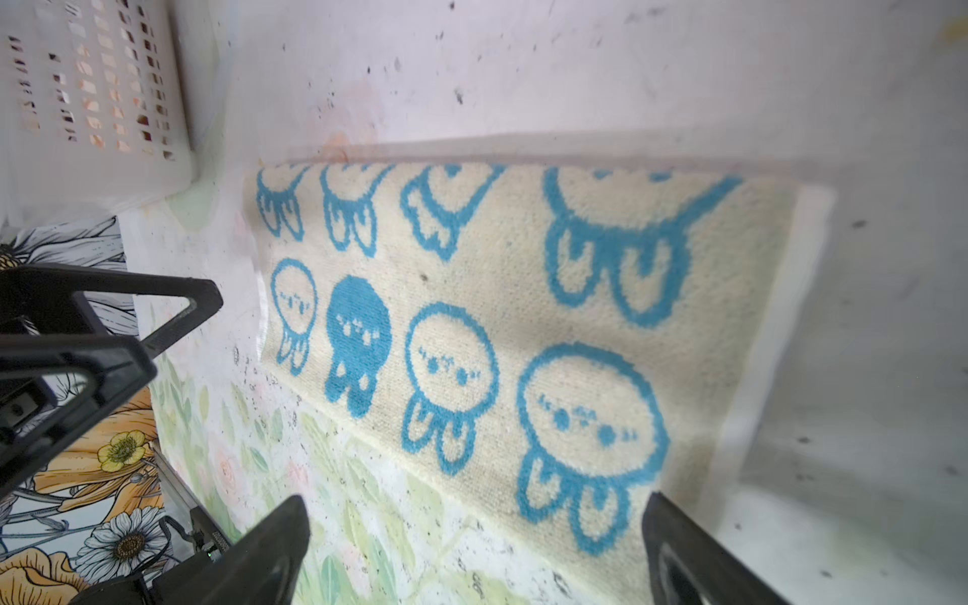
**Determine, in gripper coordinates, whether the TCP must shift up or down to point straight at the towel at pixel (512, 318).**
To aim directly at the towel at pixel (512, 318), the end effector must shift, in its own frame, up.

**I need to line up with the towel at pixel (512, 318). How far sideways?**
For the towel at pixel (512, 318): 1.5 centimetres to the right.

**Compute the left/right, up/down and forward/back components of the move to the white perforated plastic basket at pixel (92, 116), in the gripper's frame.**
The fingertips will meet the white perforated plastic basket at pixel (92, 116) after a gripper-frame move of 25.6 centimetres to the left, 10.0 centimetres up and 20.6 centimetres forward.

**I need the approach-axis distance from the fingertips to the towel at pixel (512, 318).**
4.6 centimetres or so.

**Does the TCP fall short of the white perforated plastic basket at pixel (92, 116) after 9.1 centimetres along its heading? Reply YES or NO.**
YES.

